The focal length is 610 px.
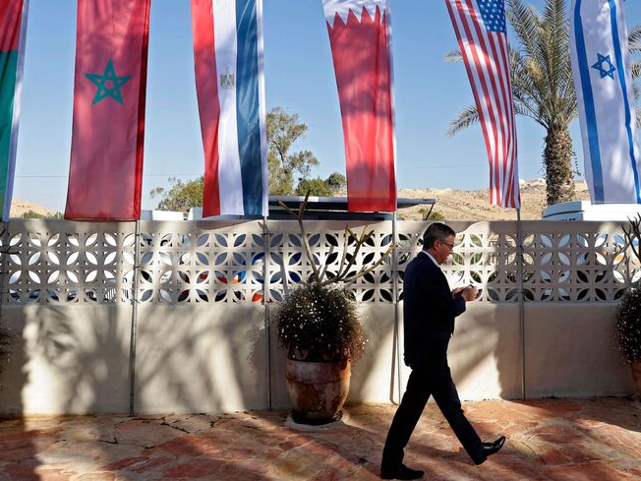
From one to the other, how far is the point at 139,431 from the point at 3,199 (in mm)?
2819

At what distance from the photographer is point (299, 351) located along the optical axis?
5977mm

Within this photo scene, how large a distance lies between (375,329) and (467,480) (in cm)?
230

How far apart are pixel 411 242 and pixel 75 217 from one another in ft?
11.8

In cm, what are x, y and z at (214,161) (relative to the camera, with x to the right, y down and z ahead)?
(-111, -83, 645)

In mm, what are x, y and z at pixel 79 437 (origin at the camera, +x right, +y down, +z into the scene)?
(-2281, 1860, 5827)

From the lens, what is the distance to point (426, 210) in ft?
152

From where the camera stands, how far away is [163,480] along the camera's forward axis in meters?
4.77

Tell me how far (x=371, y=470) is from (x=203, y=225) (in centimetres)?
315

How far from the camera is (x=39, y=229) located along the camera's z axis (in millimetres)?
6613

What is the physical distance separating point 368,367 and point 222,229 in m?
2.20

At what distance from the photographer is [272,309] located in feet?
21.8

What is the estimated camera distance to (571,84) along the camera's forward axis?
18.1 m

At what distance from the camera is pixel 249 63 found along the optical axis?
21.6ft

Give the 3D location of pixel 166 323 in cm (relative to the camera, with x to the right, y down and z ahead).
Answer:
(-165, 89, 660)

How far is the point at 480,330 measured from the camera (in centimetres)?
686

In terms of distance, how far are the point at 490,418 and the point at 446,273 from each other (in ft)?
5.31

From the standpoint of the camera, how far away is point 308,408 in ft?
19.5
